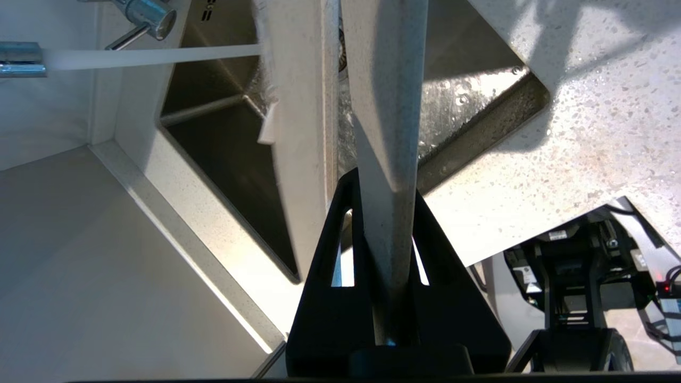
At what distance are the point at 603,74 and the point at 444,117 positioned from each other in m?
0.301

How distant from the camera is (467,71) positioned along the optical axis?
51.2cm

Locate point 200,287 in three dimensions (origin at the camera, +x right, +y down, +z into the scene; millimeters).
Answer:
(-289, 196, 702)

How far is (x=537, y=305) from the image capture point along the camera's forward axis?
104.6 cm

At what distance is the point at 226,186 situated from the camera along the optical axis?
0.650 metres

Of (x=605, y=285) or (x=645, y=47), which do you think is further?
(x=605, y=285)

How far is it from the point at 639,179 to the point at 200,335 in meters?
0.707

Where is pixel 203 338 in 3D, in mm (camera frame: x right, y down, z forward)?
(-268, 283, 662)

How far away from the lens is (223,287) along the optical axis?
71.3cm

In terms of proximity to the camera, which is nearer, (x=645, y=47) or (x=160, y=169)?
(x=645, y=47)

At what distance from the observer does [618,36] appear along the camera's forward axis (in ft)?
0.827

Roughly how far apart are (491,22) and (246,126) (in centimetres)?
56.2

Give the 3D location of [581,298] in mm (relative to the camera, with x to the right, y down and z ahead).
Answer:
(642, 284, 908)

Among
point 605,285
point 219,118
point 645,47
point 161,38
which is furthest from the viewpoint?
point 605,285

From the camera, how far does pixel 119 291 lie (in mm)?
618

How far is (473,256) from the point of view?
15.59 inches

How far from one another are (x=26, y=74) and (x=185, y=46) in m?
0.312

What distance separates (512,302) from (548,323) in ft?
0.570

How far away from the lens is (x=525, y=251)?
3.382 feet

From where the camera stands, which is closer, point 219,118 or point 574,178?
point 574,178

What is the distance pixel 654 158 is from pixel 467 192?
0.502 ft

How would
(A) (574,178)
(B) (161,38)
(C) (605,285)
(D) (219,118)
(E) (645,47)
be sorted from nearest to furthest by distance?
(E) (645,47)
(A) (574,178)
(B) (161,38)
(D) (219,118)
(C) (605,285)

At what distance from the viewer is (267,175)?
0.716 m
